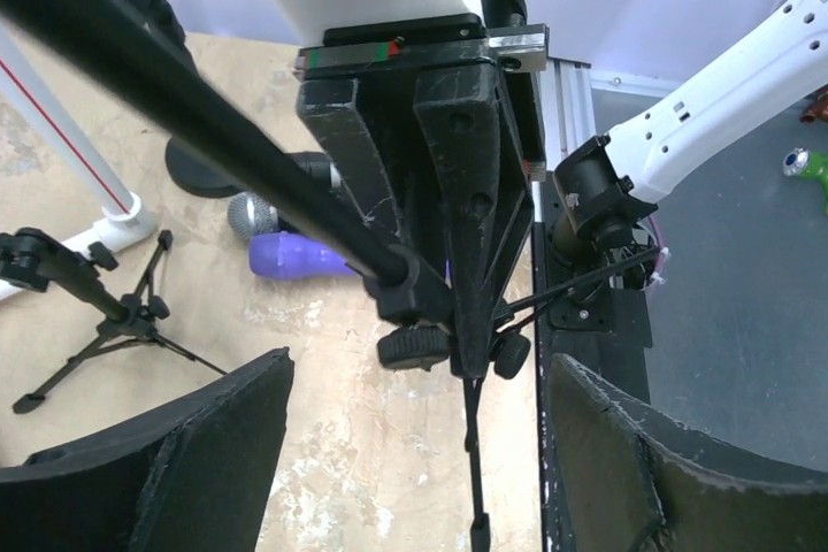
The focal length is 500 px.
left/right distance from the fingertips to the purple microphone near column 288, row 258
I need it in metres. Left: 0.142 m
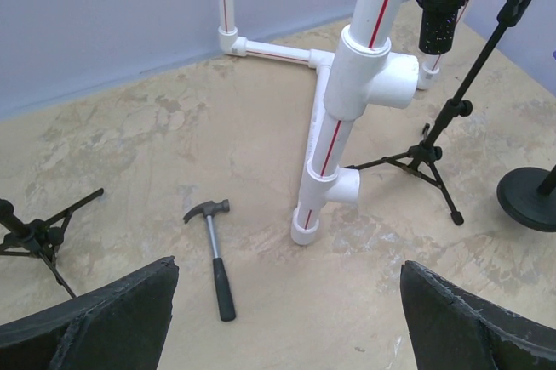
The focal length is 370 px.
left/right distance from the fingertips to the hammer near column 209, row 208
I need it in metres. Left: 0.129 m
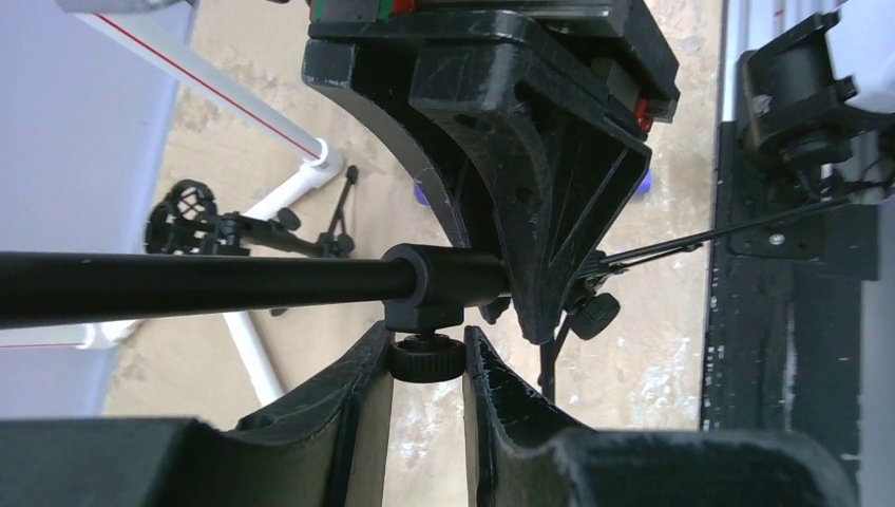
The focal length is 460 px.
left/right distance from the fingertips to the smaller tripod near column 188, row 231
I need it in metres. Left: 0.212 m
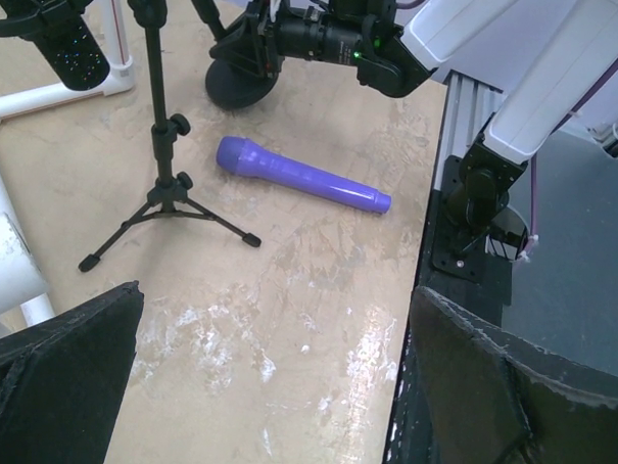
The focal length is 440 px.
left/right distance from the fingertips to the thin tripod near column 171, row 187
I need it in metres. Left: 0.130 m
